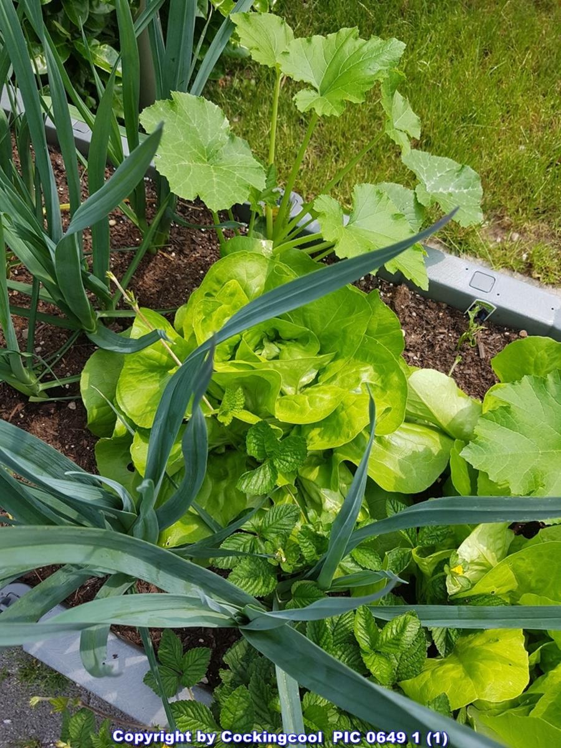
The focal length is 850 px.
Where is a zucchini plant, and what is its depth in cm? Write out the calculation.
Pixel: (320, 96)
Edge pixels: (158, 102), (479, 204)
Size in the image = √((479 - 158)² + (204 - 102)²) = 337 px
Actual size ≈ 37.9 cm
Distance = focal length × actual size / size in the image = 850 × 37.9 / 337 = 95.6 cm
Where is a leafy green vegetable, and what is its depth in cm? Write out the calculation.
Pixel: (474, 671)
Edge pixels: (405, 692), (527, 654)
Size in the image = √((527 - 405)² + (692 - 654)²) = 128 px
Actual size ≈ 12.2 cm
Distance = focal length × actual size / size in the image = 850 × 12.2 / 128 = 81.0 cm
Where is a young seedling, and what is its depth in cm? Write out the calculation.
Pixel: (469, 333)
Edge pixels: (451, 375), (481, 304)
Size in the image = √((481 - 451)² + (375 - 304)²) = 77 px
Actual size ≈ 10.0 cm
Distance = focal length × actual size / size in the image = 850 × 10.0 / 77 = 110.4 cm
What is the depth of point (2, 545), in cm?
56.9
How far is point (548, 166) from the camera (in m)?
1.357
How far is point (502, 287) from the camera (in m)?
1.121
